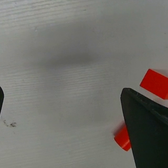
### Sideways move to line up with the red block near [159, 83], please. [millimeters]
Right 116 mm

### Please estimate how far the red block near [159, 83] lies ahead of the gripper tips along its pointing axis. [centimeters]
Approximately 6.3 cm

